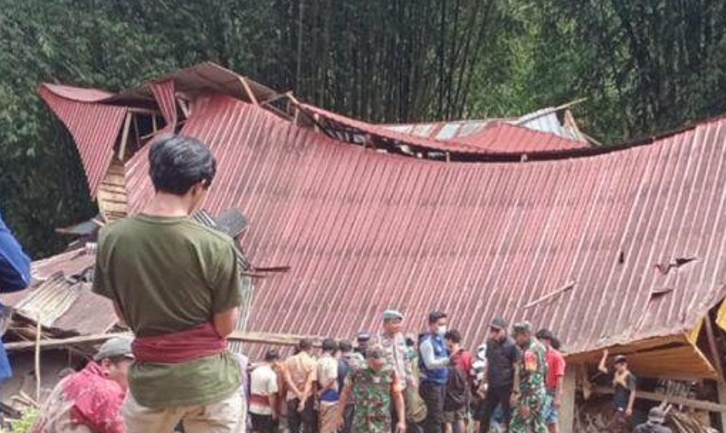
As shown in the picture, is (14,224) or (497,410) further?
(14,224)

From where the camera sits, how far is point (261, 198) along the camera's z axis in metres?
14.2

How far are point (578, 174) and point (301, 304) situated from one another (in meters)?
4.14

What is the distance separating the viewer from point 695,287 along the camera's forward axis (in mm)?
9857

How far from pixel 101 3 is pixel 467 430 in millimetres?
17470

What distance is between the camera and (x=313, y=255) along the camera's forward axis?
13.3 meters

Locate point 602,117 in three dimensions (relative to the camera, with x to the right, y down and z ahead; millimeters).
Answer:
(5833, -2409, 22455)

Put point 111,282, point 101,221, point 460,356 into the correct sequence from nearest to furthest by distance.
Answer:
point 111,282 → point 460,356 → point 101,221

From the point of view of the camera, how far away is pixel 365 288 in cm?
1256

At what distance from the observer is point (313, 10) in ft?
74.0

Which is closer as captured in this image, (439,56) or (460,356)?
(460,356)

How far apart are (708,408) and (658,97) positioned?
39.3 ft

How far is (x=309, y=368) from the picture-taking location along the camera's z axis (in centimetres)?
969

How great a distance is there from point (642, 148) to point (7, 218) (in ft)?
58.0

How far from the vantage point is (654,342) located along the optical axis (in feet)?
31.6

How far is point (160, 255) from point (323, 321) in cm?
941

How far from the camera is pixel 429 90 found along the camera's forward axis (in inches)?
970

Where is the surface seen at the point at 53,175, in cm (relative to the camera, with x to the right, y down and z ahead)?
(-785, -102, 2413)

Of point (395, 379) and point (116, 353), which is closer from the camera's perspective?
point (116, 353)

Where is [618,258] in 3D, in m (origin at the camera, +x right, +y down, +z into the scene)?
(3.03, 0.50, 10.91)

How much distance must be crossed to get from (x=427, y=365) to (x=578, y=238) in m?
4.38

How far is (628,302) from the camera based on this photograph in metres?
10.2

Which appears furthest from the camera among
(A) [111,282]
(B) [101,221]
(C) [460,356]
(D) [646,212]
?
(B) [101,221]
